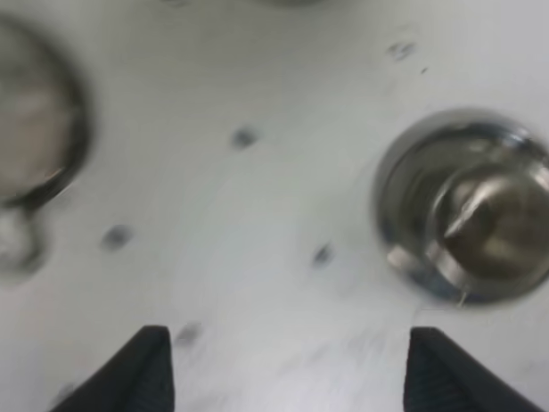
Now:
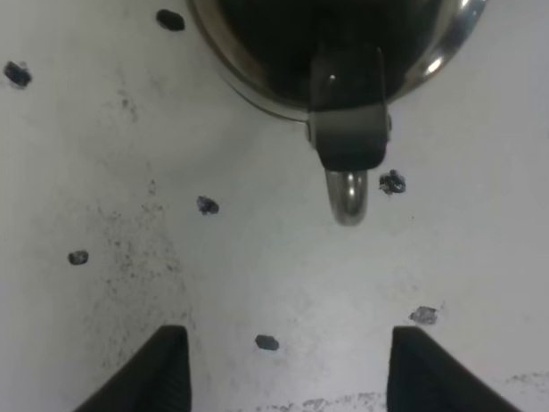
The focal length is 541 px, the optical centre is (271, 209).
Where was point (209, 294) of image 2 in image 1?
[0, 372]
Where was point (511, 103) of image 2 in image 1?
[189, 147]
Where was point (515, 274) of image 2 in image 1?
[244, 280]
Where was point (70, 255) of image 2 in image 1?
out of view
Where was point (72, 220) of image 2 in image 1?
out of view
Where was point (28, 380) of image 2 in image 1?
out of view
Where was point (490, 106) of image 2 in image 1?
[174, 153]
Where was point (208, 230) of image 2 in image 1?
out of view
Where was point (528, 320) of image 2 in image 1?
[270, 315]
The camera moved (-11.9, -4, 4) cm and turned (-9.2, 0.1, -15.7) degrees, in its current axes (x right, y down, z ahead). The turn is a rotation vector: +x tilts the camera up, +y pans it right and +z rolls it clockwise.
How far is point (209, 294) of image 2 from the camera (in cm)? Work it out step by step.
Same point in image 1: (0, 372)
Lens distortion: small
Without the rotation = (0, 372) rotated by (9.2, -0.1, 15.7) degrees = (-16, 205)
Shift in x = -16 − 209 = -225 px
Pixels from centre = -16 − 271 = -287 px
Depth = (focal length × move right − pixels from centre × move ahead) ÷ shift = (541 × (-11.9) − (-287) × 4) ÷ (-225) = (-6437.9 − (-1148)) ÷ (-225) = -5289.9 ÷ (-225) = 23.5 cm
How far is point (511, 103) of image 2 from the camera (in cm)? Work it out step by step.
Same point in image 1: (189, 147)
Lens distortion: small
Without the rotation = (189, 147) rotated by (9.2, -0.1, 15.7) degrees = (218, 37)
Shift in x = 218 − 511 = -293 px
Pixels from centre = 218 − 271 = -53 px
Depth = (focal length × move right − pixels from centre × move ahead) ÷ shift = (541 × (-11.9) − (-53) × 4) ÷ (-293) = (-6437.9 − (-212)) ÷ (-293) = -6225.9 ÷ (-293) = 21.2 cm
